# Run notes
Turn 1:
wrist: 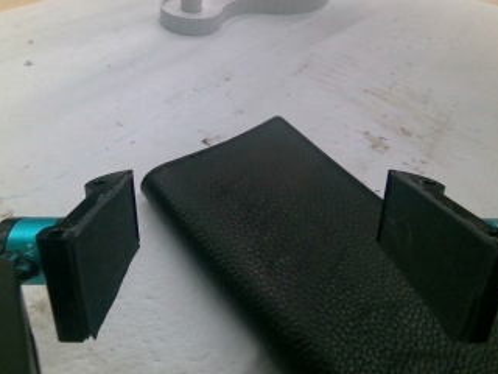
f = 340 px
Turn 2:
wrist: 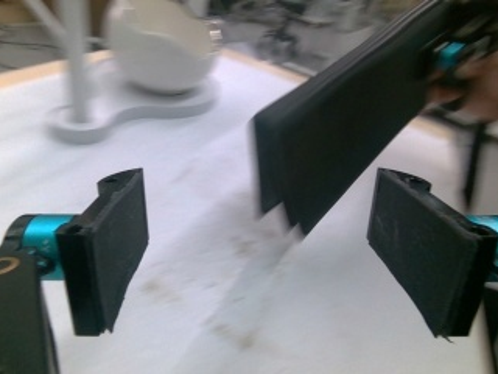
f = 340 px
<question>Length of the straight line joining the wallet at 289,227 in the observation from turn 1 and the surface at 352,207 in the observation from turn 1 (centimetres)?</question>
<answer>Roughly 4 cm</answer>
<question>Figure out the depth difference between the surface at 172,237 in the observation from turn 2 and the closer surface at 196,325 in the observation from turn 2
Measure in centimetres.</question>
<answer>Roughly 5 cm</answer>
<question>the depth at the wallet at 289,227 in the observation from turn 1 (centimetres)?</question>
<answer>Roughly 16 cm</answer>
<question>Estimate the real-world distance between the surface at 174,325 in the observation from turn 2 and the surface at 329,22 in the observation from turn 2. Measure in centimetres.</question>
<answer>Roughly 324 cm</answer>
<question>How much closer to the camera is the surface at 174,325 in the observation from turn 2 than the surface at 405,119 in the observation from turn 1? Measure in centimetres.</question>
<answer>6 cm</answer>
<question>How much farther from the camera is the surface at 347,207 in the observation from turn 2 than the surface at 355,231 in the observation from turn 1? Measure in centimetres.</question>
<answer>18 cm</answer>
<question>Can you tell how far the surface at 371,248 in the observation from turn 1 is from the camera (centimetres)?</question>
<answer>Roughly 16 cm</answer>
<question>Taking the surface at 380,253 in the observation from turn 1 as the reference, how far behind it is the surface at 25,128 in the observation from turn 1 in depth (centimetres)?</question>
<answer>Roughly 4 cm</answer>
